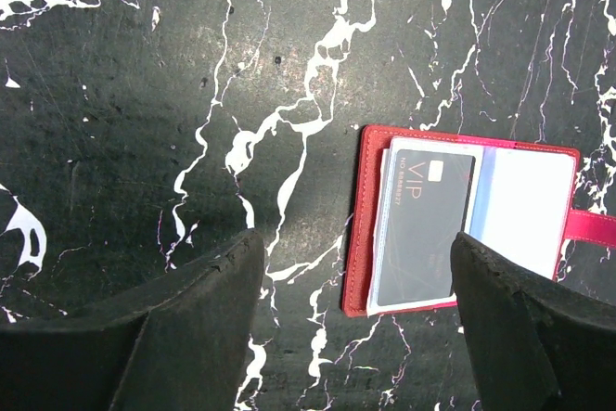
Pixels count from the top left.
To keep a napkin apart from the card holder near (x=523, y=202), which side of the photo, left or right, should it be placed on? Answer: left
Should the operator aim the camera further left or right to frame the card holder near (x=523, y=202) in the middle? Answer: right
